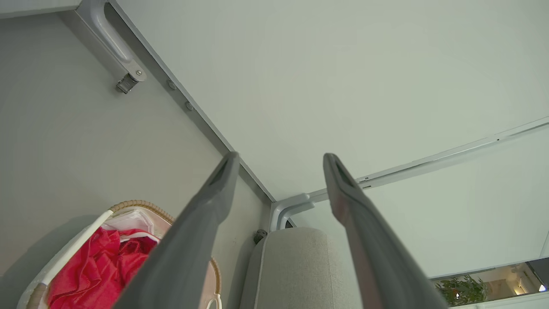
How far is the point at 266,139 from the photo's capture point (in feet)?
2.55

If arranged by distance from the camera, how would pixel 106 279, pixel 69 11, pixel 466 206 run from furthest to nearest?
1. pixel 466 206
2. pixel 69 11
3. pixel 106 279

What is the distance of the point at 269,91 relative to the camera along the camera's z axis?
67.0 centimetres

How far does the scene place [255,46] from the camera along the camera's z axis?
59.4 centimetres

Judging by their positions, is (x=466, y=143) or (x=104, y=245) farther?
(x=466, y=143)

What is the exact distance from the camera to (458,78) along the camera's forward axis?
23.08 inches

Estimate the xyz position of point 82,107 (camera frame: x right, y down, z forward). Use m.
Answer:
(-0.447, -0.092, 0.466)

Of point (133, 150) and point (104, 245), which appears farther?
point (133, 150)

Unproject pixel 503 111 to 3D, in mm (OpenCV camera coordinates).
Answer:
(726, -114, 624)

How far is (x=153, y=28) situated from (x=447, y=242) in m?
1.57

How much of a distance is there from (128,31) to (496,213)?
5.303 ft

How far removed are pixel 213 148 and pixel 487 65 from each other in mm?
919

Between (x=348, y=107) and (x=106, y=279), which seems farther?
(x=348, y=107)

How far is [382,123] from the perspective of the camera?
27.54 inches

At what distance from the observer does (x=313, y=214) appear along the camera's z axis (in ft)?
3.34

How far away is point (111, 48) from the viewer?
1.646 feet

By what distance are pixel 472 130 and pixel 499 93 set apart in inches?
5.41

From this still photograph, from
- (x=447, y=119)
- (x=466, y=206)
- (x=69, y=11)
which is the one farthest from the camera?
(x=466, y=206)

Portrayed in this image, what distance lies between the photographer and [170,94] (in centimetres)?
73.1

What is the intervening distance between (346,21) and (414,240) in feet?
3.62

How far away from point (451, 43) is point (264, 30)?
503mm

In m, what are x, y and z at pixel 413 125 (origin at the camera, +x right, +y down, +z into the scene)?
(0.466, -0.074, 0.692)

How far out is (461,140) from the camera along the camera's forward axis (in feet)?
2.32
